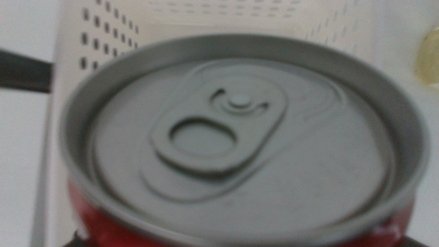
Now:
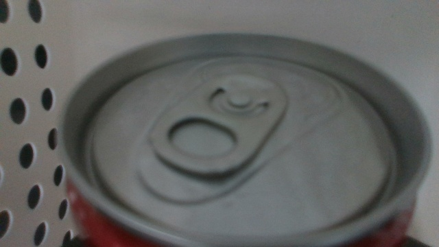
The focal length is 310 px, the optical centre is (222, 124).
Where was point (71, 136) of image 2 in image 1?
moved
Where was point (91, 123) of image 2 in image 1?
moved
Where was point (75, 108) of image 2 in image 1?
moved
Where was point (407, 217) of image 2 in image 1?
moved
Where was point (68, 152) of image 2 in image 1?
moved
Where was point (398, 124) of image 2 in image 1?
moved
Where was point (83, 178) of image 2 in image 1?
moved
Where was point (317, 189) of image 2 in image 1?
on the gripper
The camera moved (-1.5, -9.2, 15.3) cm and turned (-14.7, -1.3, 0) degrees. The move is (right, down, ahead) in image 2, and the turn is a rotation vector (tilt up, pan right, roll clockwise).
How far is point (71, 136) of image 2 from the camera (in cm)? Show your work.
Match in image 1: it moved, so can't triangulate
Depth by eye ≈ 14.9 cm
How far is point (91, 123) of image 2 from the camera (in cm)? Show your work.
Match in image 1: it moved, so can't triangulate
Depth by eye ≈ 15.2 cm
